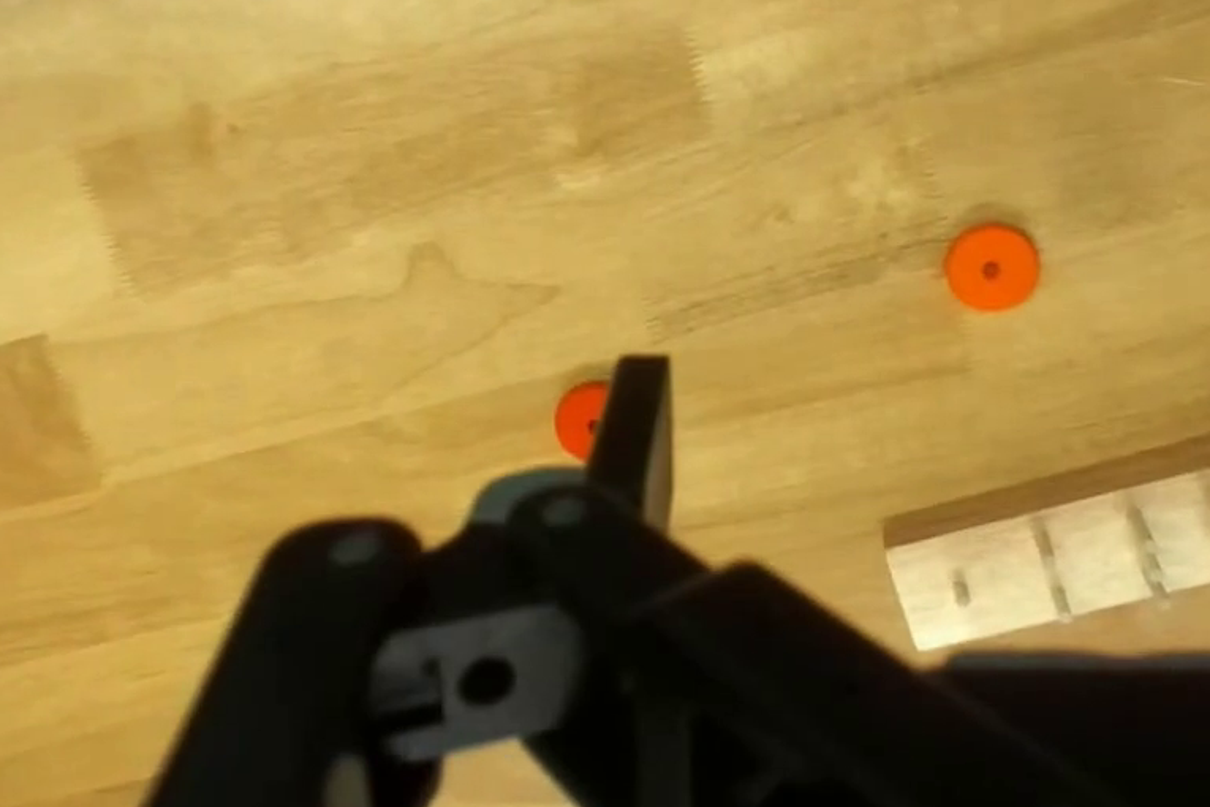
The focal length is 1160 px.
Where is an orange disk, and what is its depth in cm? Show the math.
Pixel: (992, 255)
Opposite edges: (945, 267), (1039, 267)
Size in the image = 1039 − 945 = 94 px
Actual size ≈ 3.9 cm
Distance = focal length × actual size / size in the image = 1160 × 3.9 / 94 = 48.1 cm
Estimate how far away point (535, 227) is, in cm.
49.4
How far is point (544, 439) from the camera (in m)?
0.519
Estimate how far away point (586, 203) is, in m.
0.490
